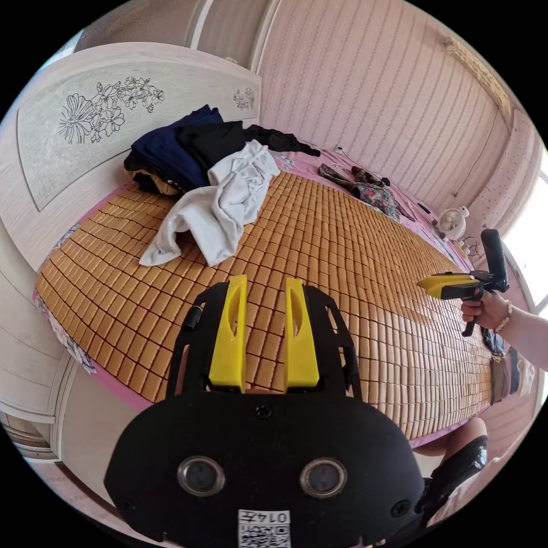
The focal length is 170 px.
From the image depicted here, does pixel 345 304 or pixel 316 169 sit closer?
pixel 345 304

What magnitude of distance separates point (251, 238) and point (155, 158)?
0.29 metres

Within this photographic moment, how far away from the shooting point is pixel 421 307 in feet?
1.21

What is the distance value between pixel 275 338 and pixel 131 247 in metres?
0.32

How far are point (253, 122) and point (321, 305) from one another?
173.9cm

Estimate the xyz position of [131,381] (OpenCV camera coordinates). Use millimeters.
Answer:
(-186, 141, 152)

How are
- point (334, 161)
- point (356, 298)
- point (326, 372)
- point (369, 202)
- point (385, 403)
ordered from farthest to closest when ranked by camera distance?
point (334, 161)
point (369, 202)
point (356, 298)
point (385, 403)
point (326, 372)

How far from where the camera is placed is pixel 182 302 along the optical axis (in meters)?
0.24

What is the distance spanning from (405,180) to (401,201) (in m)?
0.71

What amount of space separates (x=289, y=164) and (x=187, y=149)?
0.56m

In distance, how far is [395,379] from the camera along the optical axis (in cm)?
23.4

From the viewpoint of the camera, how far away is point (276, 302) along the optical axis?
276mm

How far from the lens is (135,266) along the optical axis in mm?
247

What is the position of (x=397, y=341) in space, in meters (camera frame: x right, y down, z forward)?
(0.254, 0.138, 0.284)

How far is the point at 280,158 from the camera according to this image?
29.52 inches

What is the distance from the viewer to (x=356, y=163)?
3.991ft

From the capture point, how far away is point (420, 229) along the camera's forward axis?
2.426 feet

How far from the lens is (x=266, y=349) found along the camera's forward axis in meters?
0.23

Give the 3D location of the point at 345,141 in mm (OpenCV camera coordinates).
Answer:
(638, -1183, 1195)

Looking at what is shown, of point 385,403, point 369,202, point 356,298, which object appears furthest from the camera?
point 369,202

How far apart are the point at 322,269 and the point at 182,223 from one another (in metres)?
0.27

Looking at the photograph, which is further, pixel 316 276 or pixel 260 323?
pixel 316 276

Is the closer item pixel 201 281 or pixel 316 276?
pixel 201 281
